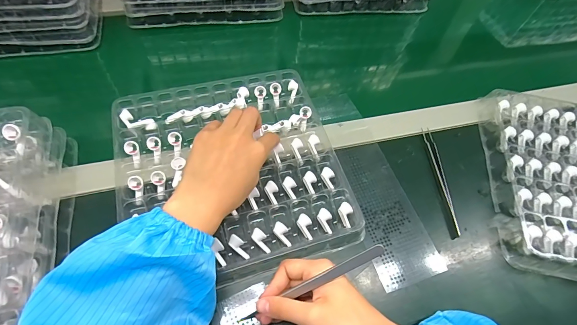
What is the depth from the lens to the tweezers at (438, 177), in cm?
40.6
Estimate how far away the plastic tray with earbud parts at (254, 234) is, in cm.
37.6
